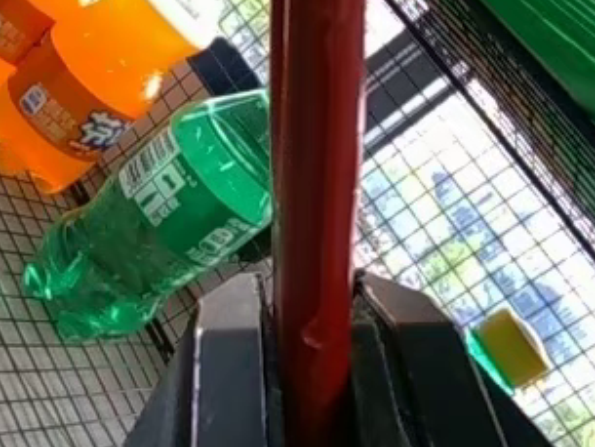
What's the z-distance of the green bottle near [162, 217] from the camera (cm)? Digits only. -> 31.0
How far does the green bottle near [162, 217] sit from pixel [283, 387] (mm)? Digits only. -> 246
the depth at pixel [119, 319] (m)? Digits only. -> 0.333
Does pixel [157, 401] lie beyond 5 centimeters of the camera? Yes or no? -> Yes.
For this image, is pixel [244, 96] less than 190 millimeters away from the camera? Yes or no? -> No.
